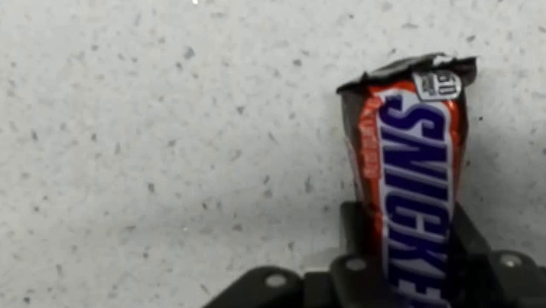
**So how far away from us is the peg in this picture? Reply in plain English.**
I don't see the peg anywhere in the frame.

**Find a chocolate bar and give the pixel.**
column 410, row 161

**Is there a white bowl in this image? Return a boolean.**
false

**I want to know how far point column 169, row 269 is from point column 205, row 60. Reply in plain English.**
Between point column 169, row 269 and point column 205, row 60, the distance is 2.6in.

